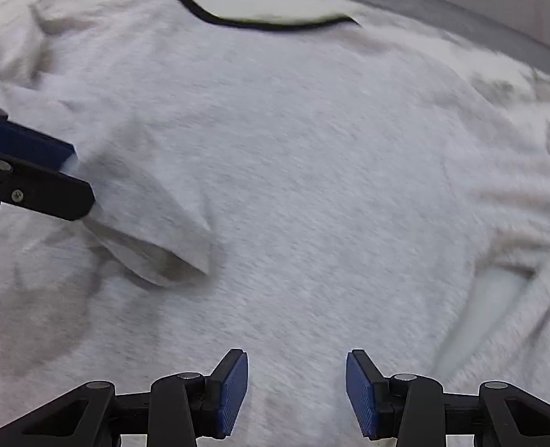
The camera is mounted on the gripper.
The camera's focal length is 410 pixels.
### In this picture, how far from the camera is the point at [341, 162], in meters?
Maybe 0.264 m.

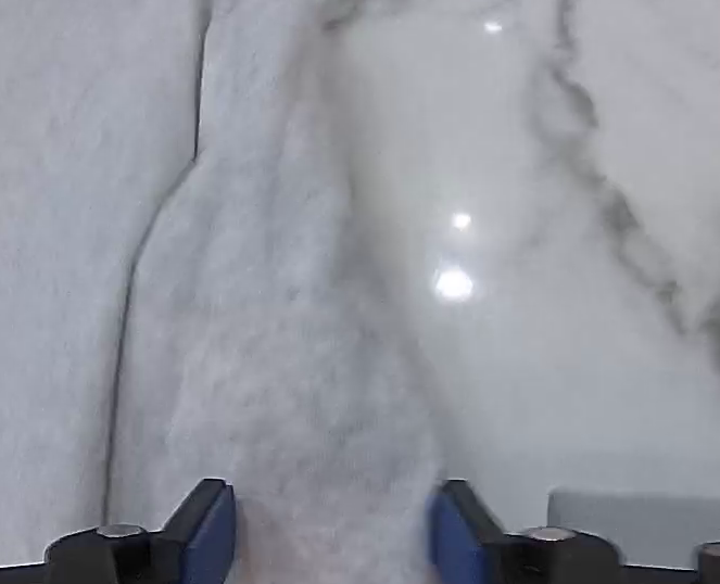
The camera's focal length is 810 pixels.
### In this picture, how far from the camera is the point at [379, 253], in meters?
Maybe 0.225 m.

